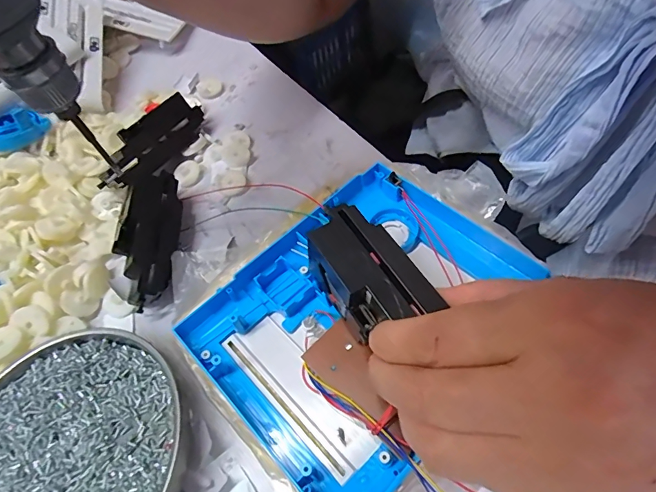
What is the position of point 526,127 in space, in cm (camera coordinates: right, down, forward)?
(11.6, -6.9, 24.7)

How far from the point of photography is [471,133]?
364 mm

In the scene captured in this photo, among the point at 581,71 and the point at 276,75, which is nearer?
the point at 581,71

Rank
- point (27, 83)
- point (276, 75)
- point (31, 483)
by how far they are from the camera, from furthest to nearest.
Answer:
point (276, 75), point (31, 483), point (27, 83)

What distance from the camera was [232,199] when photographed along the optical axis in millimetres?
327

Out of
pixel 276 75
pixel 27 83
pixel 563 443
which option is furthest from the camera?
pixel 276 75

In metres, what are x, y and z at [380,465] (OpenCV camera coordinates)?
(0.023, 0.099, 0.190)

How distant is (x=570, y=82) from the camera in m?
0.210

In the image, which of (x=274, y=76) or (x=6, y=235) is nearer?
(x=6, y=235)

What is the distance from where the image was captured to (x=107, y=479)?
22.3 cm

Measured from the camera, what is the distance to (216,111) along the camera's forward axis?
389 mm

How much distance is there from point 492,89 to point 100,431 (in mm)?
297

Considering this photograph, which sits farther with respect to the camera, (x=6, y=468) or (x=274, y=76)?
(x=274, y=76)

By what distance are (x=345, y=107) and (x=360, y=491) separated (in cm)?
95.5

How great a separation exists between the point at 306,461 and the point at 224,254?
0.149m

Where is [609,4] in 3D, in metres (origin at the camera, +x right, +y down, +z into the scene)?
(0.120, -0.103, 0.179)

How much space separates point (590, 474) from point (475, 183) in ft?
0.582

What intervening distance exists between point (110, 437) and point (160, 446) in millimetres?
32

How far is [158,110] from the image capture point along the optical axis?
33.6cm

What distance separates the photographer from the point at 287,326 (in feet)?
0.770

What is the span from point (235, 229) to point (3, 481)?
0.195 meters

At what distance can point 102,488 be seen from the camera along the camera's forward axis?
0.221m

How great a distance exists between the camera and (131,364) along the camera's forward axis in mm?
252
